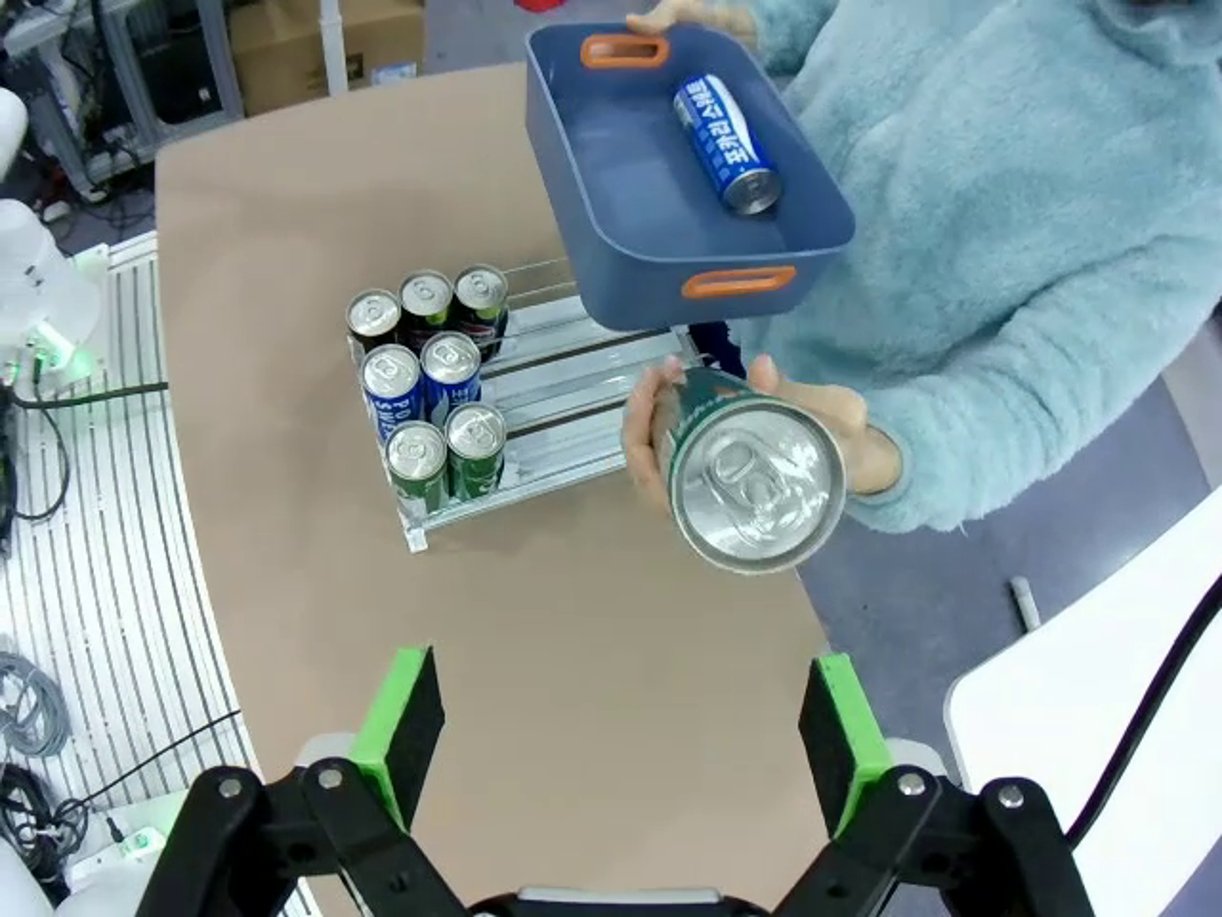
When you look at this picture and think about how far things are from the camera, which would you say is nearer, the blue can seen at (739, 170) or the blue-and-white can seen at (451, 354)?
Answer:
blue can
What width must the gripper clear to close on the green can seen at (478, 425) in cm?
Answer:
4.5
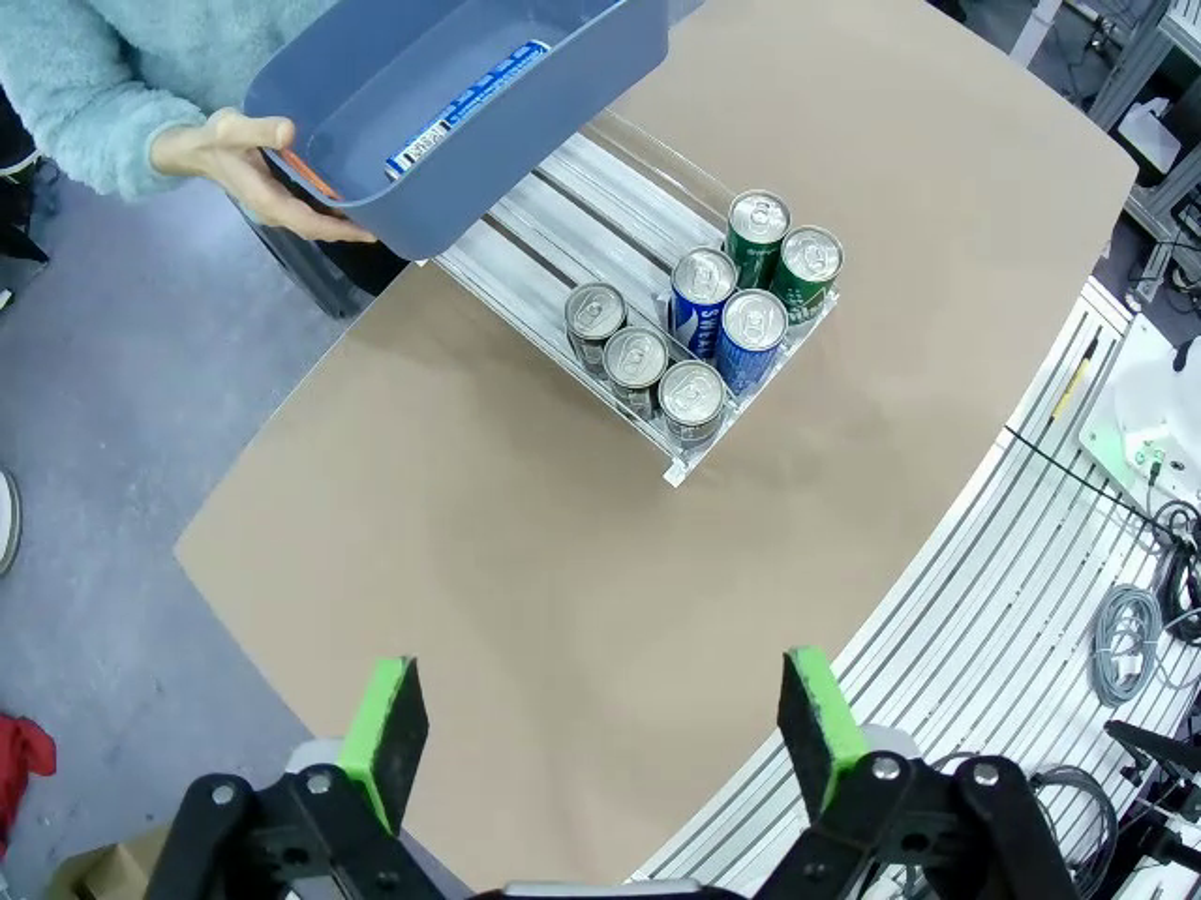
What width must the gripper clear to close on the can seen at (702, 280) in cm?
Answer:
4.1
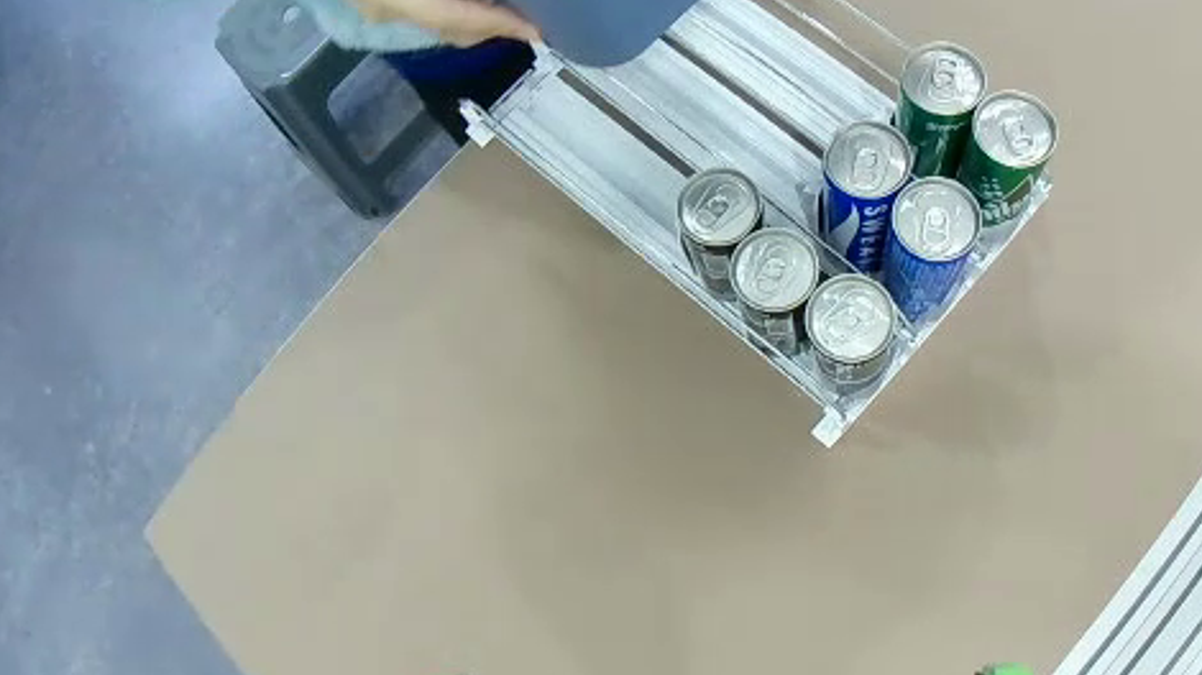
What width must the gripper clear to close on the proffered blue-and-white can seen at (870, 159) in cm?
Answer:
4.0
